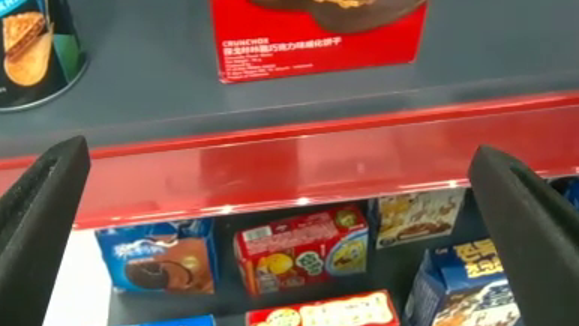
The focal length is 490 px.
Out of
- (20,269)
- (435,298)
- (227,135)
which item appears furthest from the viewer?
(435,298)

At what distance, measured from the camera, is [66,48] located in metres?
0.23

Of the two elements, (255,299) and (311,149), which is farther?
(255,299)

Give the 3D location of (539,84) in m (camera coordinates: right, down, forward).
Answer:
(0.113, -0.035, 0.237)

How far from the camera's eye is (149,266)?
1.766 ft

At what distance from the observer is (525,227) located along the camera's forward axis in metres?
0.11

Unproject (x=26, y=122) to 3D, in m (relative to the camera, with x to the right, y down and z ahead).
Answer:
(-0.124, -0.019, 0.220)

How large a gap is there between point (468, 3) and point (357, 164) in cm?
12.0

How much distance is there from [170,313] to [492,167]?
1.625 feet

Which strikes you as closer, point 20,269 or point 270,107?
point 20,269

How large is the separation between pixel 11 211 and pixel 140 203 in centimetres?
13.3

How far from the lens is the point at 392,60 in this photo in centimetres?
24.3

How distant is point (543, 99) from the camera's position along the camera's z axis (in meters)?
0.23

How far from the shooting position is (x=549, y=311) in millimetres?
98

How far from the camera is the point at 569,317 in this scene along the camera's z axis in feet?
0.30

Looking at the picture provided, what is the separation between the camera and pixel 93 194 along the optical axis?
0.22 metres

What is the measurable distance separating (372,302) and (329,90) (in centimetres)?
30.4

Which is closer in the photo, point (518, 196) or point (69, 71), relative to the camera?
point (518, 196)

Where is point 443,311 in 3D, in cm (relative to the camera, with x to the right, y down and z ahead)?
(13.8, 13.5, 45.3)

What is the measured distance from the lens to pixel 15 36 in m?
0.21

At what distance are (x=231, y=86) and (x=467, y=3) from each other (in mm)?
141

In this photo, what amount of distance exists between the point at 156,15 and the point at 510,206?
0.23 m

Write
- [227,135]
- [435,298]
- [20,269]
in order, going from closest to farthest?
[20,269], [227,135], [435,298]
